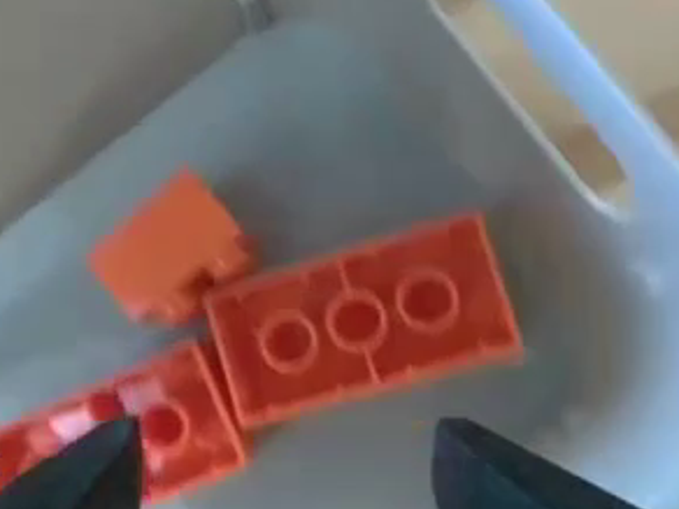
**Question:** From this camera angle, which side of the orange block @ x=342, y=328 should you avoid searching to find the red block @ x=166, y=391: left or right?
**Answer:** Right

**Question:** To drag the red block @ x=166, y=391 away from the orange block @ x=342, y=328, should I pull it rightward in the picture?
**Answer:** No

